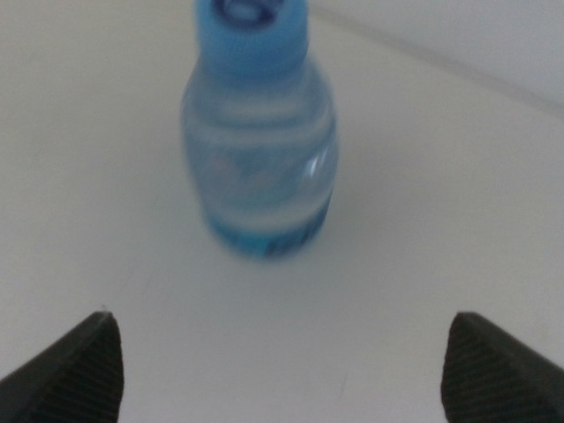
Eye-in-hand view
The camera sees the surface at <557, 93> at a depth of 32.8 centimeters.
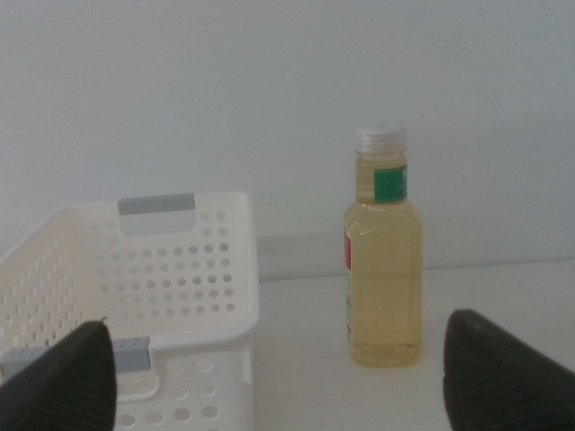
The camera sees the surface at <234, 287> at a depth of 53.4 centimeters.
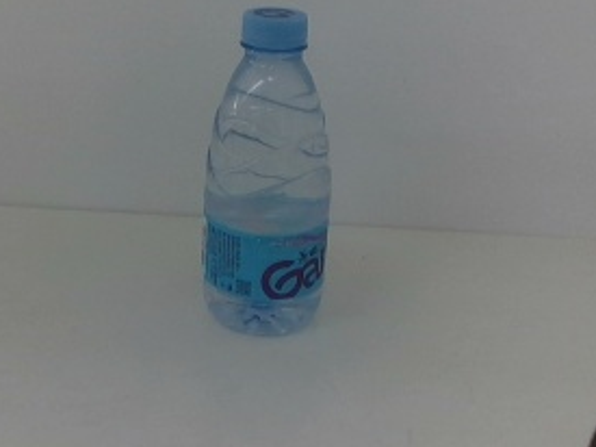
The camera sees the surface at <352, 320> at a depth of 54.2 centimeters.
